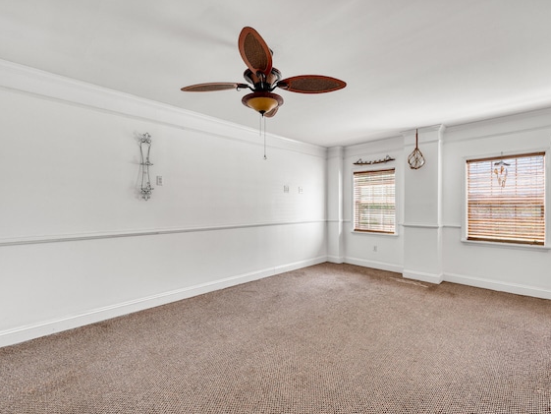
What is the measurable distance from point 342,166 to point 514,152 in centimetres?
284

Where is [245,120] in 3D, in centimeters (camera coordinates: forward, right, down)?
(426, -44, -125)

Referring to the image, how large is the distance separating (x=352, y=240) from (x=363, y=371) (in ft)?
12.8

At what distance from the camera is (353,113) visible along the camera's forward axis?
12.8 feet

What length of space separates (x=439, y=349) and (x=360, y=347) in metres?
0.67

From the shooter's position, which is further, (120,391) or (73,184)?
(73,184)

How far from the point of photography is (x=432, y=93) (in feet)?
10.6

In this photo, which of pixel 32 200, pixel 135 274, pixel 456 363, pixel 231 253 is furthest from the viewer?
pixel 231 253

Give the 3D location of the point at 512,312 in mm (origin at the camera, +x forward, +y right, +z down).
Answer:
(3372, 2748, 1221)

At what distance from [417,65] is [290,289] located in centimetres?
319

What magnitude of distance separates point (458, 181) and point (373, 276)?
2020 mm

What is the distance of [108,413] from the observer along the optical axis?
1828 millimetres

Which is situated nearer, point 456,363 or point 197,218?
point 456,363

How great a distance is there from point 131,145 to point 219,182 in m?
1.27

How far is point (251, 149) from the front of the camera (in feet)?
15.6

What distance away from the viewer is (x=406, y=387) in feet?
6.65

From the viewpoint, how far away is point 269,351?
256cm

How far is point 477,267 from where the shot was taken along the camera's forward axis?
4.37 meters

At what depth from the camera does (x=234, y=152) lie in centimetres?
449

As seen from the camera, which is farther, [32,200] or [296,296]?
[296,296]

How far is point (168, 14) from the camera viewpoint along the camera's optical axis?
1.92 meters

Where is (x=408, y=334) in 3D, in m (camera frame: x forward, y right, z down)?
(2.83, 1.29, 1.24)

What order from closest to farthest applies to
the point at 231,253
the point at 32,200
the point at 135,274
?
1. the point at 32,200
2. the point at 135,274
3. the point at 231,253
